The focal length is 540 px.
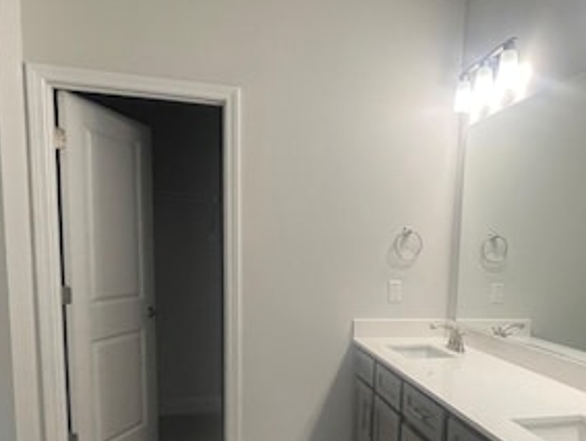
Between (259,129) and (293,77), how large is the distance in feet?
0.98

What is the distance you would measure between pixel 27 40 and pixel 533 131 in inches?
85.1

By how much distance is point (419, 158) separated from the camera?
2880 mm

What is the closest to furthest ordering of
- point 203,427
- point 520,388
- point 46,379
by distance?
point 520,388
point 46,379
point 203,427

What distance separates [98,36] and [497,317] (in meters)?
2.16

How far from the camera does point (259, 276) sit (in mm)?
2776

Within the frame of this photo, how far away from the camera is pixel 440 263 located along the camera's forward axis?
113 inches

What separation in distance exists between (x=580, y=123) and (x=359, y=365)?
4.99 ft

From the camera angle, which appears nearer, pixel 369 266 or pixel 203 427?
pixel 369 266

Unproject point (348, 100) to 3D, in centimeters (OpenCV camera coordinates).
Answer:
(31, -57, 286)

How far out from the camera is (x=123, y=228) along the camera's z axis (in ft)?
10.4

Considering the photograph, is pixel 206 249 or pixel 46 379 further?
pixel 206 249

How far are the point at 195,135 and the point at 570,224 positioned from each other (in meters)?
3.20

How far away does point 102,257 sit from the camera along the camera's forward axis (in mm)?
2996

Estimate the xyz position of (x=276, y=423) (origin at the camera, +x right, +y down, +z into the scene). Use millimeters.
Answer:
(-79, 1065, 2760)

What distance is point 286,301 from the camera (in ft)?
9.14

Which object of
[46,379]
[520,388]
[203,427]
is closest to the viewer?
[520,388]

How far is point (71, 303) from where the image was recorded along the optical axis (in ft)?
9.14

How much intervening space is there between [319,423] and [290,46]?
1887 millimetres

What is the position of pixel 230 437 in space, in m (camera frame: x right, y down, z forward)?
(-0.31, 1.12, 2.73)

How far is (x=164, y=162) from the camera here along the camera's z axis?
458cm

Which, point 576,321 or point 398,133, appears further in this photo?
point 398,133

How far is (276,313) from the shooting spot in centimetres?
278
